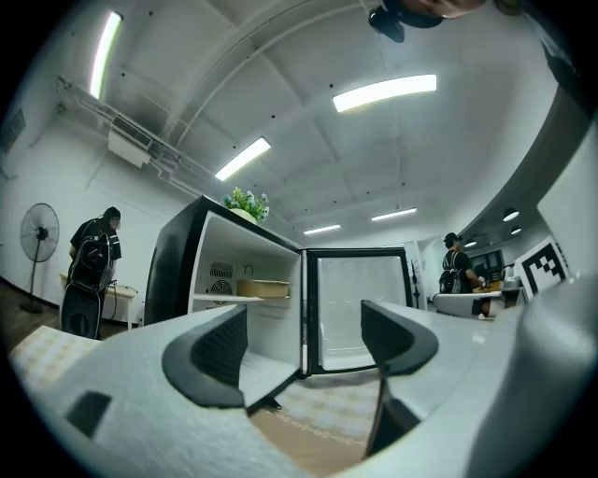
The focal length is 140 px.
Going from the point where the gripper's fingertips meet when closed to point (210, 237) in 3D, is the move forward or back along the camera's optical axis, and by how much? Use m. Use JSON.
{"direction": "forward", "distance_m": 0.214}

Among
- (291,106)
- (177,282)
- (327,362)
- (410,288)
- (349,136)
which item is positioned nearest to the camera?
(177,282)

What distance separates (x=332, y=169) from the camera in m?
3.047

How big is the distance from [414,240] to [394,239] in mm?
608

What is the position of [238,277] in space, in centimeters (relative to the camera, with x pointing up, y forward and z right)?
(-15.4, 49.8, -23.7)

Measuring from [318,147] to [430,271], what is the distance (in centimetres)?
435.9

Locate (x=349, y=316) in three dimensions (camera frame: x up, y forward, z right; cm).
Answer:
(-27.2, 43.4, 16.8)

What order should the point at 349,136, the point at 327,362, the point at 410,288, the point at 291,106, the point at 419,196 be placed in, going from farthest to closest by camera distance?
the point at 419,196 > the point at 349,136 > the point at 291,106 > the point at 410,288 > the point at 327,362

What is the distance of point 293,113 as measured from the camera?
1.871 m

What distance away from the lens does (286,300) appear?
492 millimetres

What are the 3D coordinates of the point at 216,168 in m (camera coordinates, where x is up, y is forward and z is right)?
(1.632, 2.846, -2.005)

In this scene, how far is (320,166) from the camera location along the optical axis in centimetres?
298.0

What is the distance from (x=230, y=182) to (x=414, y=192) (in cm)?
525.3

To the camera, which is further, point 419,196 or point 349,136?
point 419,196

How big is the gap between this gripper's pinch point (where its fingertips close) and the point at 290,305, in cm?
42.0

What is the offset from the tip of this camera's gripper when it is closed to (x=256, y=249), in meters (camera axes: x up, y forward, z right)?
(0.014, 0.327, -0.150)

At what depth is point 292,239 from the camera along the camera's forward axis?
5.083m

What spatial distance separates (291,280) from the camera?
511mm

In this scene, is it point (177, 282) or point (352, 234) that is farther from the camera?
point (352, 234)

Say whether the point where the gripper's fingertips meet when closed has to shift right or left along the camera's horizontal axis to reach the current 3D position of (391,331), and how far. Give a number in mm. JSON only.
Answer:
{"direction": "right", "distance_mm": 36}

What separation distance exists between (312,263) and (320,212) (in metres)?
4.299

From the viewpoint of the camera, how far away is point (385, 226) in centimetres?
416.5

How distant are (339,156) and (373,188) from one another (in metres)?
1.475

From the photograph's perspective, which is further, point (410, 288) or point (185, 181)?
point (185, 181)

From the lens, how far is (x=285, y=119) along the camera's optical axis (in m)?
1.980

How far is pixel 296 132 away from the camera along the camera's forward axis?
2208mm

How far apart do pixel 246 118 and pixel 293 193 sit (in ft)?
7.450
